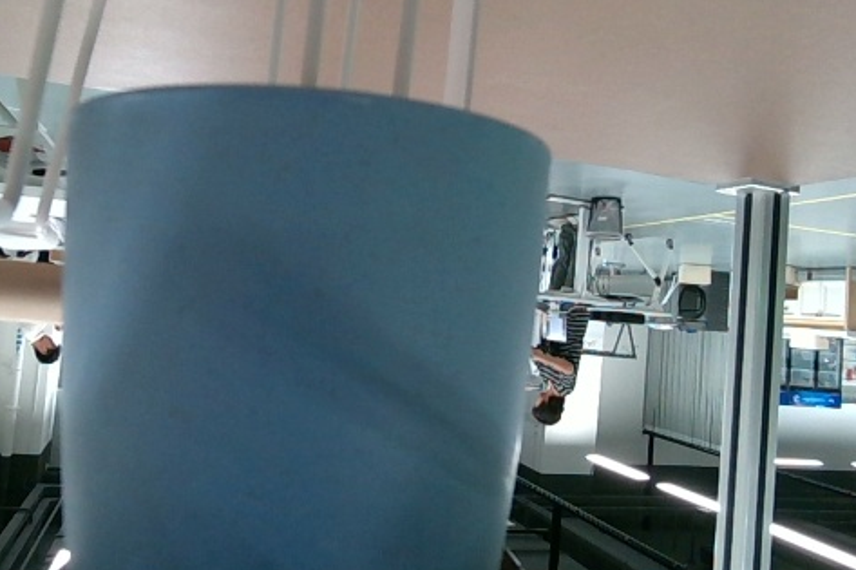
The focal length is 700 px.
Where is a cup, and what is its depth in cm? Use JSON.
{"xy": [297, 391], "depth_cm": 8.8}
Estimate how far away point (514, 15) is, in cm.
37.9
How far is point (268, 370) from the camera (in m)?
0.088
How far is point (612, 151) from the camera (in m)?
0.654
